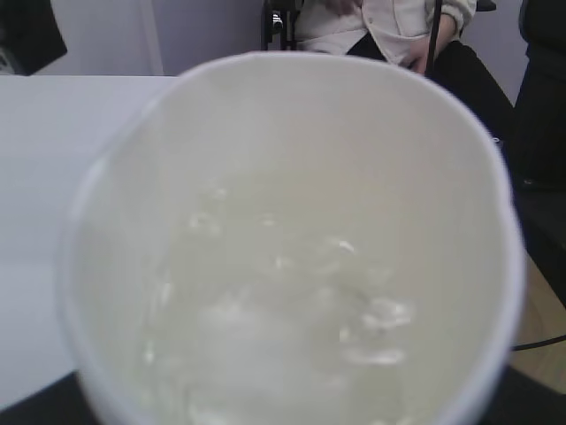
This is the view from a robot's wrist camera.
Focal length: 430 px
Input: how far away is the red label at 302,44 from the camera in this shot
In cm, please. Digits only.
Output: Not in frame.
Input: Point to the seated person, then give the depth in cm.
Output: 380,27, 111.5 cm
